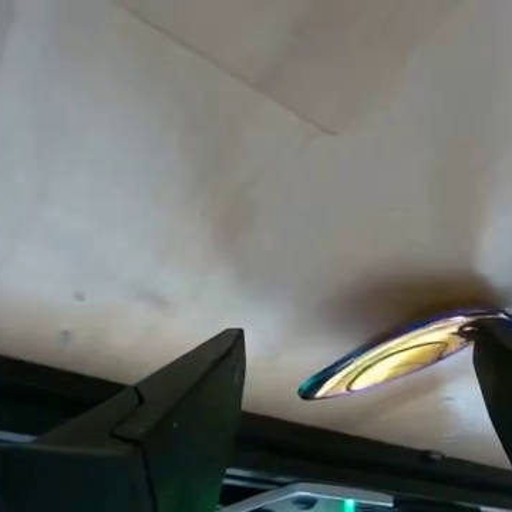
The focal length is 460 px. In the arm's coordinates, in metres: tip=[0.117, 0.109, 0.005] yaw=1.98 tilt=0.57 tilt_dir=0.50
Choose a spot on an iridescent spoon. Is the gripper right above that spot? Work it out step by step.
Iridescent spoon: at (416, 347)
Going straight down, the gripper lands at: (353, 319)
Error right in the image ≈ 0.017 m
Error up in the image ≈ -0.009 m
Image right, in the arm's axes = (cos(yaw), sin(yaw)) = (cos(1.98), sin(1.98)) = (-0.398, 0.917)
Image up, in the arm's axes = (-sin(yaw), cos(yaw)) = (-0.917, -0.398)
Move = error right * image right + error up * image up = 0.017 * (-0.398, 0.917) + (-0.009) * (-0.917, -0.398) = (0.001, 0.019) m
Goal = tip + move = (0.117, 0.109) + (0.001, 0.019) = (0.118, 0.128) m
Distance to move = sqrt(0.001^2 + 0.019^2) = 0.019 m
Lined up (within 0.02 m)? 0.019 < 0.02, so yes
